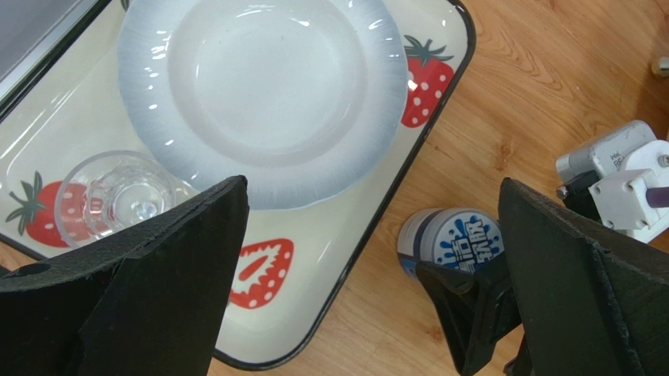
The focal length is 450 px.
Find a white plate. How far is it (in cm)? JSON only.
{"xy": [263, 74], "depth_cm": 35.5}
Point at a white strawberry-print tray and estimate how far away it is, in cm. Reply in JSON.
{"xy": [58, 122], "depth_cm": 31.5}
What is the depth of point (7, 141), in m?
0.304
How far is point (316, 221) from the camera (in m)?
0.358
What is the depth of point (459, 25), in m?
0.417
